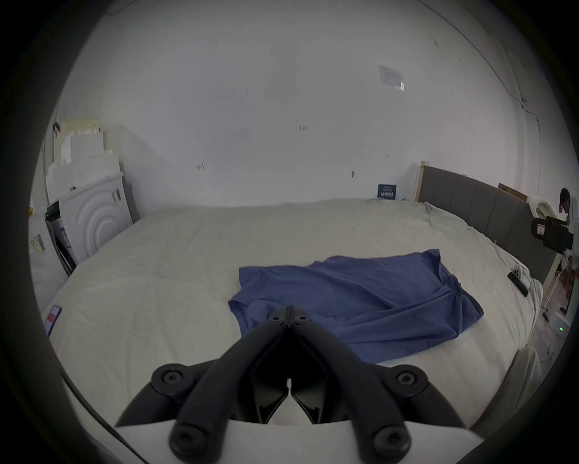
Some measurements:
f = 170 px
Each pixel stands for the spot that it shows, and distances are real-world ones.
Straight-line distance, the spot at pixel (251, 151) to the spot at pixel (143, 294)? 90.5 centimetres.
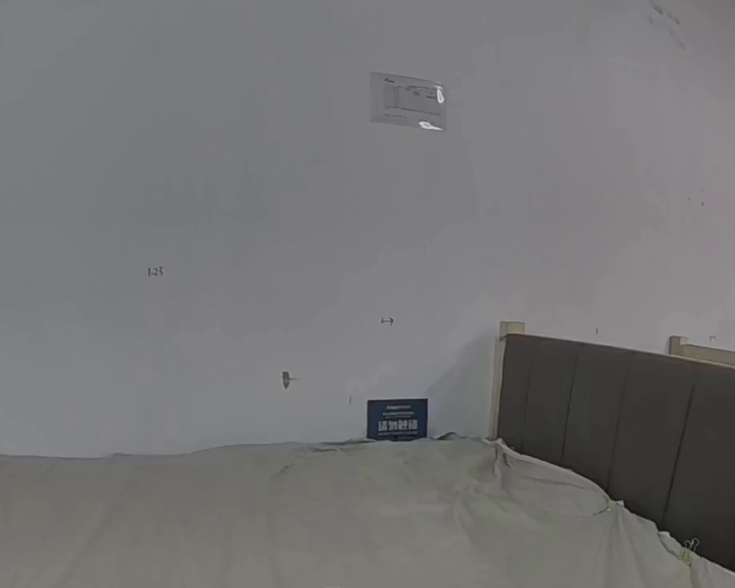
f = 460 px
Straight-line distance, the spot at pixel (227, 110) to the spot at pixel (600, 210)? 119.4 centimetres.
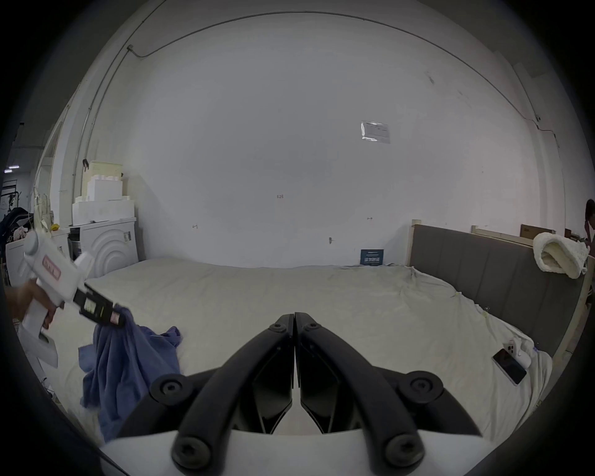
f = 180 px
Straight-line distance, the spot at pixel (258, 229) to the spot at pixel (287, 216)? 21.0 centimetres.
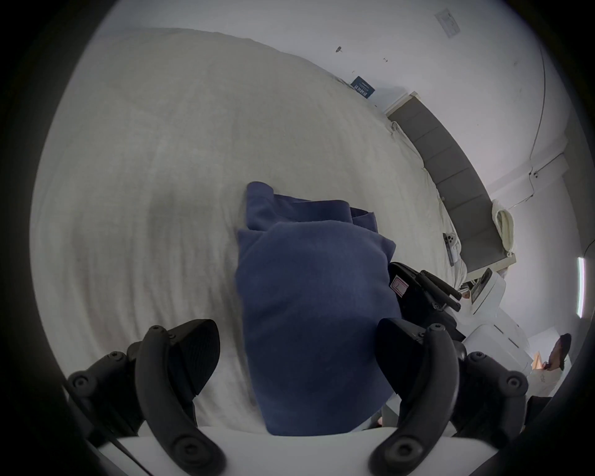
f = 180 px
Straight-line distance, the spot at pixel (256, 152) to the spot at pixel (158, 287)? 15.3 centimetres.
